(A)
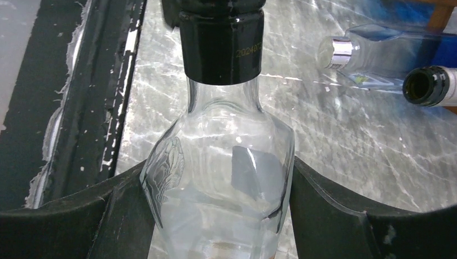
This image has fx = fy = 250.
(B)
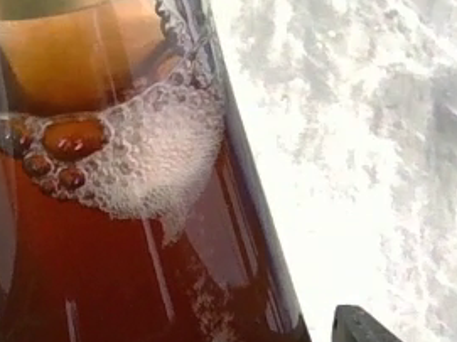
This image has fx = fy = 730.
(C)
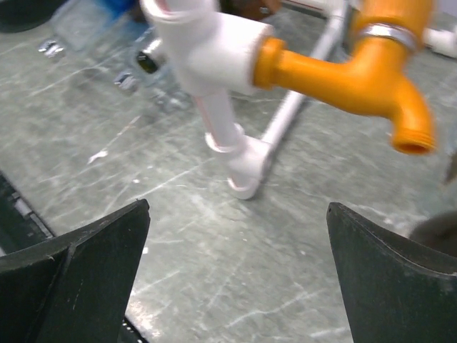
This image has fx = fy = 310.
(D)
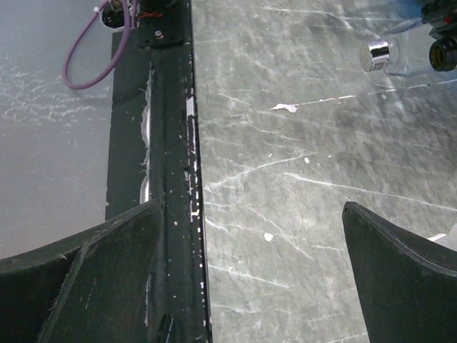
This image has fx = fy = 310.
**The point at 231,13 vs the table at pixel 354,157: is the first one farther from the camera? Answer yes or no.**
yes

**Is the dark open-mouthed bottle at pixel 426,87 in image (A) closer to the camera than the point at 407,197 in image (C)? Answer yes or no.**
yes

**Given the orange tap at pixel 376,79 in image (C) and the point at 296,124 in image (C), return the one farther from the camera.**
the point at 296,124 in image (C)

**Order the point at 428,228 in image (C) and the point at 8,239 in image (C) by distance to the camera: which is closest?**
the point at 428,228 in image (C)

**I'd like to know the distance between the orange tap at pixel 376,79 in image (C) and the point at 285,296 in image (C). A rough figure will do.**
32 cm

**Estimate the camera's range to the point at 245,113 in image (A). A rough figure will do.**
10 cm

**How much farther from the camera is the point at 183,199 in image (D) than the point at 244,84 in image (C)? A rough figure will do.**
23 cm

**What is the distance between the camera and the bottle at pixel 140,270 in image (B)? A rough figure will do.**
10 cm

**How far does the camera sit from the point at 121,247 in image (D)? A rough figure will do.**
11 cm

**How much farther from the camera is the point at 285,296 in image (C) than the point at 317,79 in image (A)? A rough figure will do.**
5 cm

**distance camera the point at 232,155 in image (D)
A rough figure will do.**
40 cm

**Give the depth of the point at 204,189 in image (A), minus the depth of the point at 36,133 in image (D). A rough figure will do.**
-37 cm

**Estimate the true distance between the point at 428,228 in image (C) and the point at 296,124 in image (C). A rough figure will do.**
25 cm

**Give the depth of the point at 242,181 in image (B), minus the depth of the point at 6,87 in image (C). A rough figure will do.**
-49 cm

